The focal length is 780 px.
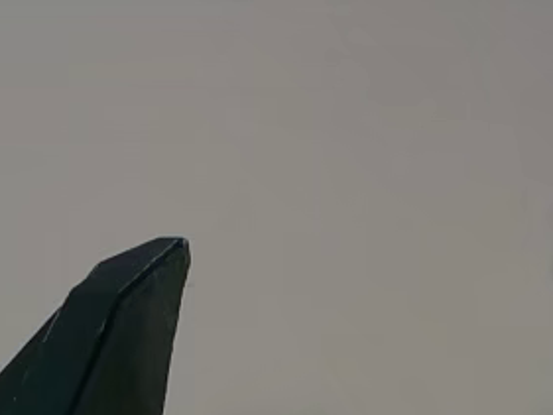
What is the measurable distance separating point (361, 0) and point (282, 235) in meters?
0.217

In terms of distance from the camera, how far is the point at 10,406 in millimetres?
83

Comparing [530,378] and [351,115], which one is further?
[351,115]

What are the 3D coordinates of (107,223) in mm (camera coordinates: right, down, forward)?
(-50, 5, 230)

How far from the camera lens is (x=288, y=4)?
1.301ft

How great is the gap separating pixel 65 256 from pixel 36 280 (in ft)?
0.038

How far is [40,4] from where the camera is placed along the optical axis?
401 millimetres

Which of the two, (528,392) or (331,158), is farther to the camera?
(331,158)

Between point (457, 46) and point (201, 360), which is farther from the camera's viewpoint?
point (457, 46)

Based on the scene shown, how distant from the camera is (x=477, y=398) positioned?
16.9 cm

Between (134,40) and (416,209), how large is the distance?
0.182 meters

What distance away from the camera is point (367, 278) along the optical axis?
0.673ft

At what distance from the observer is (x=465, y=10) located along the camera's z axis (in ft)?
1.263

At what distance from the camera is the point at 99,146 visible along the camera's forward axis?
27.0cm

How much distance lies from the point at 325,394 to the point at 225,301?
1.59 inches

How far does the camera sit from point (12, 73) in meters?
0.326

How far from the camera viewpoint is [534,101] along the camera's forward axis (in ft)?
0.970

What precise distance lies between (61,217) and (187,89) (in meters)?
0.096

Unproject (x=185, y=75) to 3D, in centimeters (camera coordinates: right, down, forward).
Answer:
(-3.7, -5.4, 32.1)

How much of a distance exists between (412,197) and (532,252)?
42 mm

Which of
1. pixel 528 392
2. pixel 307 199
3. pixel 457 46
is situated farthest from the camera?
pixel 457 46

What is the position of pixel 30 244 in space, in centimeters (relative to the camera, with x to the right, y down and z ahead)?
(-6.9, 1.1, 22.1)

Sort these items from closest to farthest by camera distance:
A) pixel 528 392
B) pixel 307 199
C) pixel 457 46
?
pixel 528 392 < pixel 307 199 < pixel 457 46
